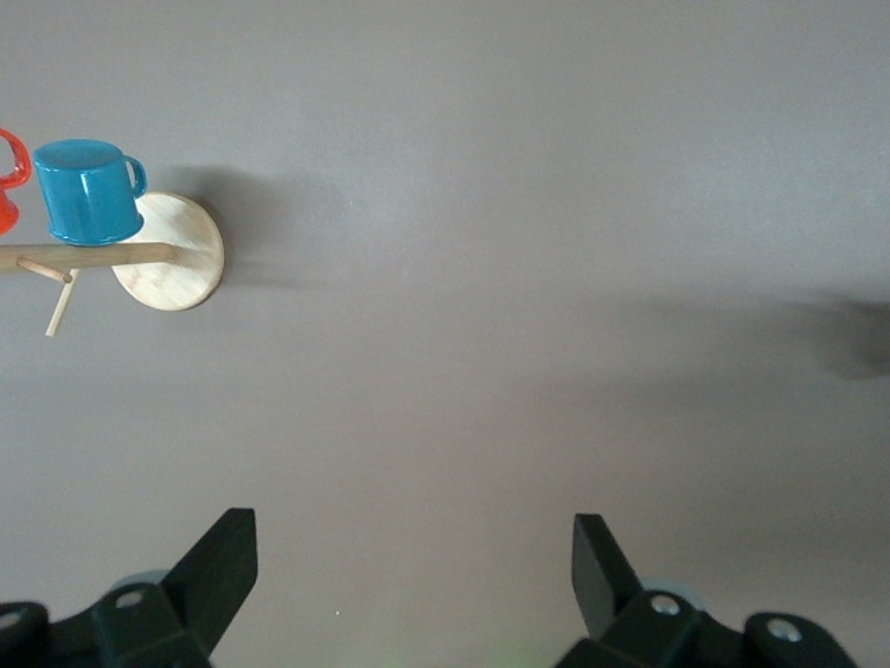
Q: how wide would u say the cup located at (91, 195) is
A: 8.8 centimetres
